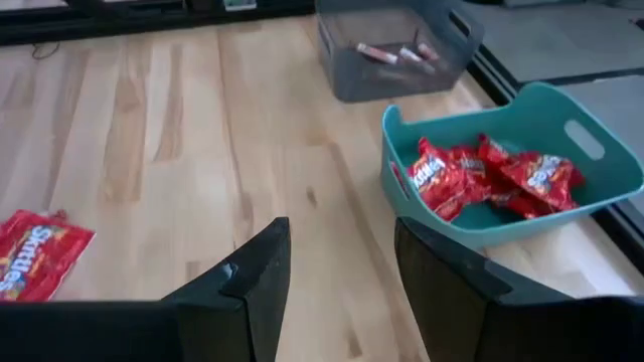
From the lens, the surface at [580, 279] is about 29.6 centimetres away.
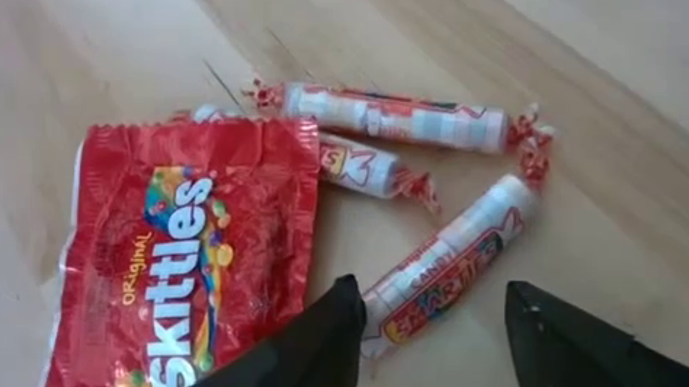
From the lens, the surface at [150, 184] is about 13.6 centimetres away.
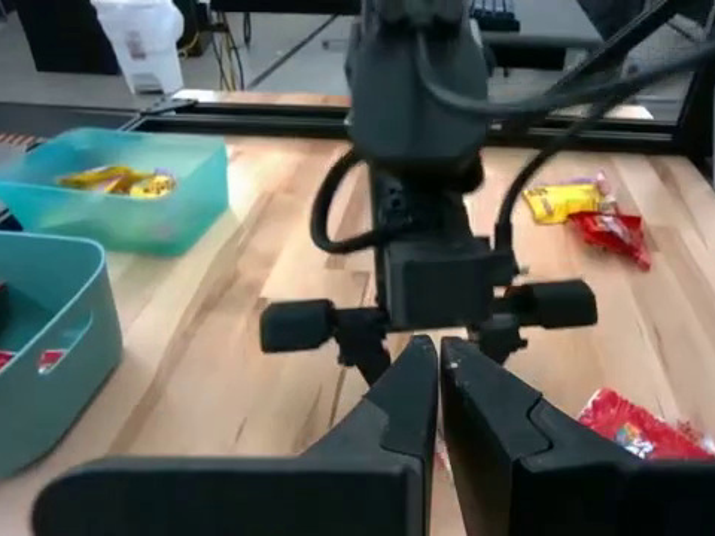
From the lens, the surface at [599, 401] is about 29.3 centimetres away.
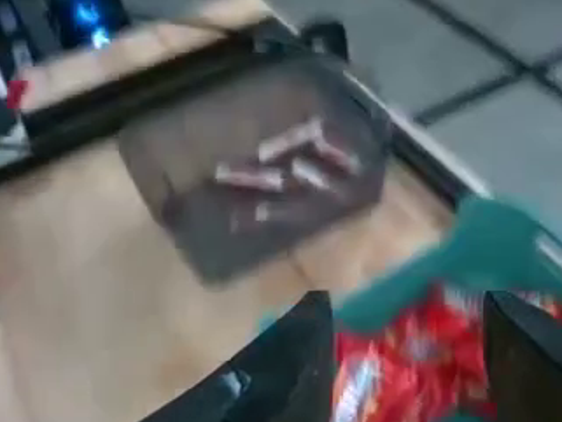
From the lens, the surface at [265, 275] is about 45.8 centimetres away.
